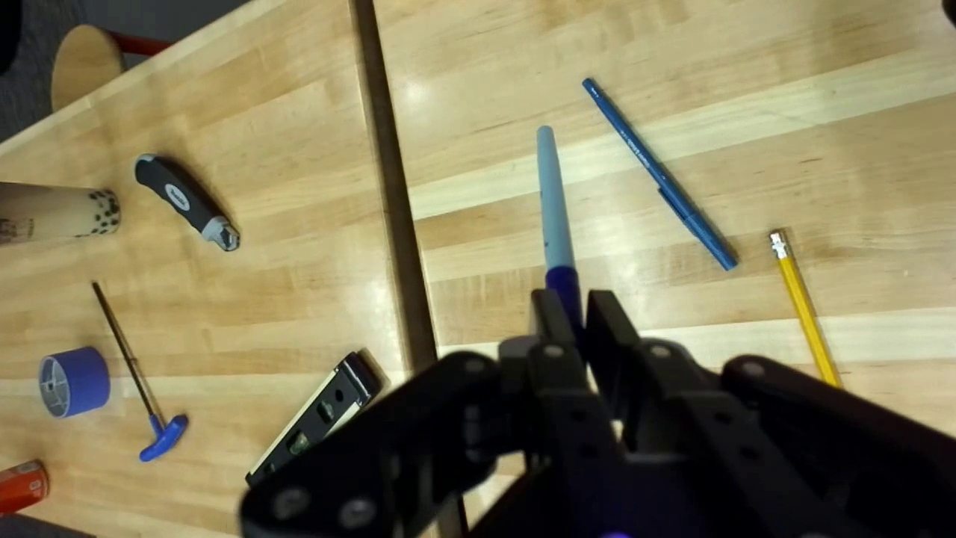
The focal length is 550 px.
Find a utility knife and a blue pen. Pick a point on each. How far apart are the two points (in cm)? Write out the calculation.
Utility knife: at (164, 176), depth ≈ 56.4 cm
Blue pen: at (691, 219), depth ≈ 33.2 cm
Gap across the image ≈ 45.7 cm
Depth gap = 56.4 − 33.2 = 23.2 cm
Straight-line distance = √(gap across the image² + depth gap²) = √(45.7² + 23.2²) = 51.3 cm
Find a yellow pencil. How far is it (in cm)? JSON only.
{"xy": [778, 240], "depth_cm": 31.2}
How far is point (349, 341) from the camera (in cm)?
50.7
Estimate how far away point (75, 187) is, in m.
0.635
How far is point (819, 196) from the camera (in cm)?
30.6
